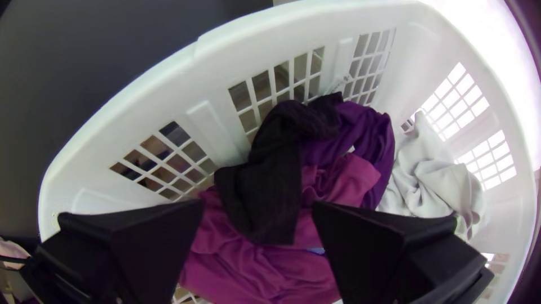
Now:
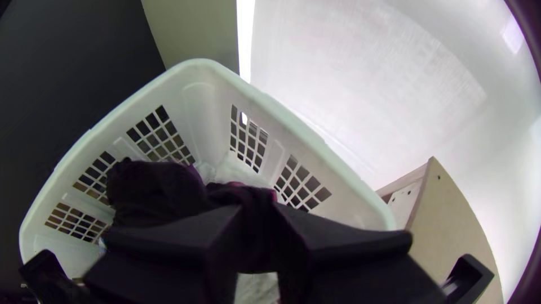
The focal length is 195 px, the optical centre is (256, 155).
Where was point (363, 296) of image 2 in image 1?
on the gripper
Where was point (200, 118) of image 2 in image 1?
[408, 63]
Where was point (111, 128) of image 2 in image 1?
[352, 17]
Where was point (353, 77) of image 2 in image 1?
out of view
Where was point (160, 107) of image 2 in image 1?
[389, 30]
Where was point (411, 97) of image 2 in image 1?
out of view
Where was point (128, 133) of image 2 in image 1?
[359, 39]
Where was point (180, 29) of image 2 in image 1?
out of view
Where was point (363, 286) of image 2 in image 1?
on the gripper
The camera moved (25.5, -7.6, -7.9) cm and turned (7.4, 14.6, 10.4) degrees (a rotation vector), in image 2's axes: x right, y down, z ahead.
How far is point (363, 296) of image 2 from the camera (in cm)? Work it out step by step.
In image 1: it moves with the camera, so can't triangulate
Depth by eye ≈ 3.0 cm
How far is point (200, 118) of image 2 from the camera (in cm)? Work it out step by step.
In image 1: (408, 63)
Lens distortion: too large to triangulate
Depth by eye ≈ 35.6 cm
